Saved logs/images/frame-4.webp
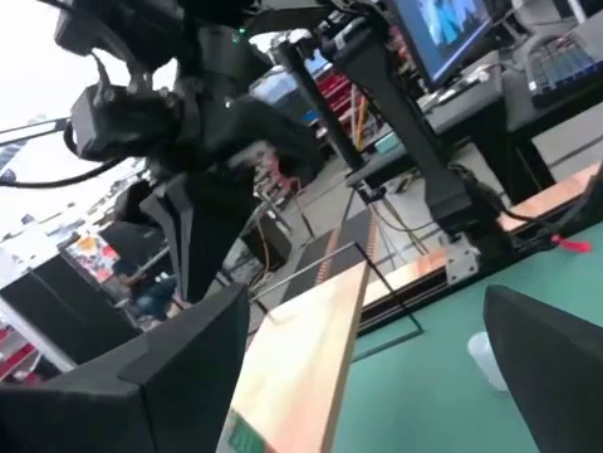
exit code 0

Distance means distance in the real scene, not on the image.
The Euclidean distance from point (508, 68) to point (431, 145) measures 90.7 centimetres.
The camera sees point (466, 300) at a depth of 58.8 centimetres.
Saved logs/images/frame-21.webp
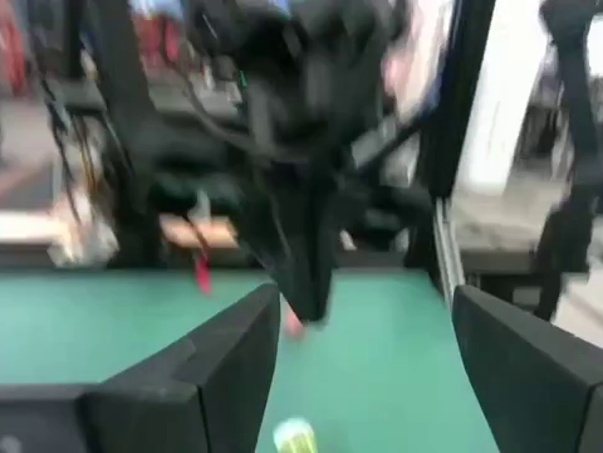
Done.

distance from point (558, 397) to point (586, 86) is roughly 60.3 centimetres
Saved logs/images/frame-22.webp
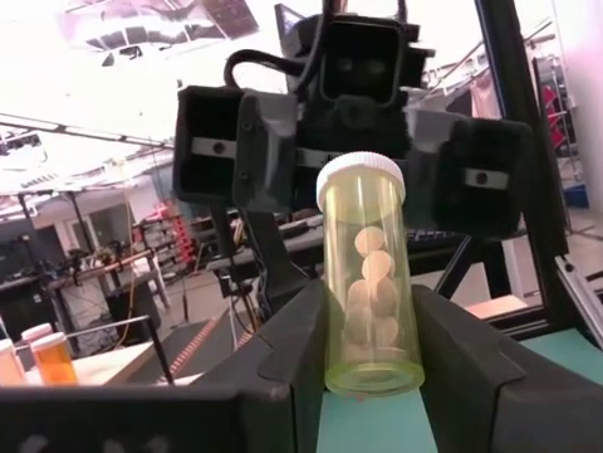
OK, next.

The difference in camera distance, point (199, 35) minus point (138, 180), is -107.9 centimetres.
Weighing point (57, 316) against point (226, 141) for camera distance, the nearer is point (226, 141).
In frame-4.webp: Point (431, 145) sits 54.4 centimetres from the camera.
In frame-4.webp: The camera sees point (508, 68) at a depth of 122.1 centimetres.
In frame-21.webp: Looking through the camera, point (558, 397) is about 6.2 centimetres away.
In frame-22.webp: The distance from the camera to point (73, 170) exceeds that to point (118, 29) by 101.3 centimetres.
